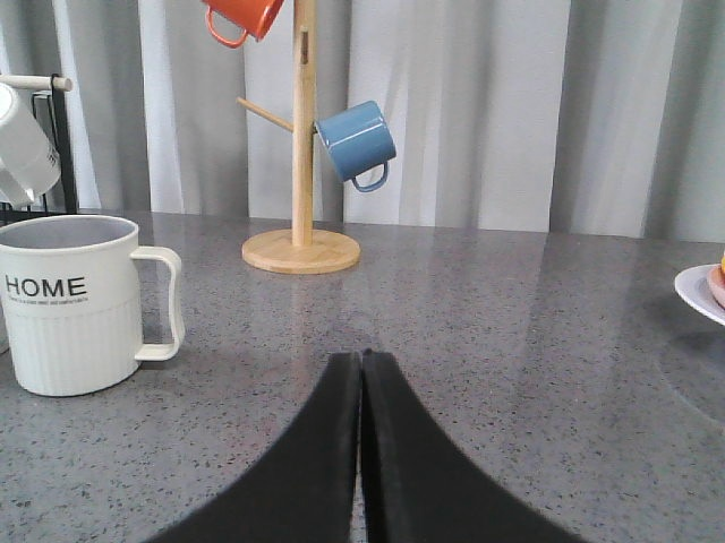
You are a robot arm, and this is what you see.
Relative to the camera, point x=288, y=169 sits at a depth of 77 cm.
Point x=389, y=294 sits 52 cm from the camera.
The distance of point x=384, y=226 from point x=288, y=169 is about 16 cm.
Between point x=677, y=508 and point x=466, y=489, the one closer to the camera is point x=466, y=489.
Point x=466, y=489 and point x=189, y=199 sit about 75 cm from each other.
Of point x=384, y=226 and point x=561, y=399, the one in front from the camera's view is point x=561, y=399.
